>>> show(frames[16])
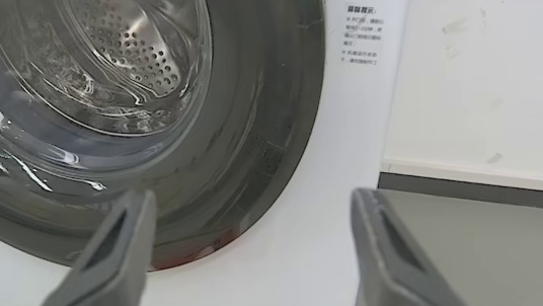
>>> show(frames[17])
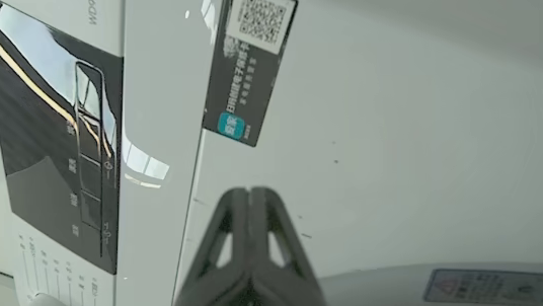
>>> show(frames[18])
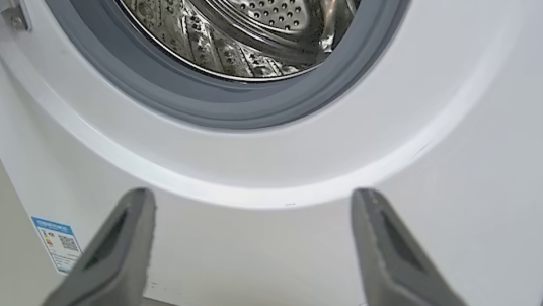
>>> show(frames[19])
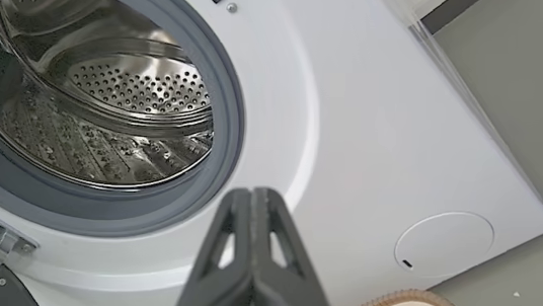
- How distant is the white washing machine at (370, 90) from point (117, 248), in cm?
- 36.9 cm
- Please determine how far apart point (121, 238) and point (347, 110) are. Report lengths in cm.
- 32.5 cm
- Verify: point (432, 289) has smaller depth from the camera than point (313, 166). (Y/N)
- N
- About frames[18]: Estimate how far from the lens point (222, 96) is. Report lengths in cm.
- 47.0 cm
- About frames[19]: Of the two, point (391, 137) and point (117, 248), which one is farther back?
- point (117, 248)
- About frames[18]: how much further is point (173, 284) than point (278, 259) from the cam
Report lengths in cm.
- 9.6 cm
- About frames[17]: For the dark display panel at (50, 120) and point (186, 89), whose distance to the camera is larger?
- the dark display panel at (50, 120)
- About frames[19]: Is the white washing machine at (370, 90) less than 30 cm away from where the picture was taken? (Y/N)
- N
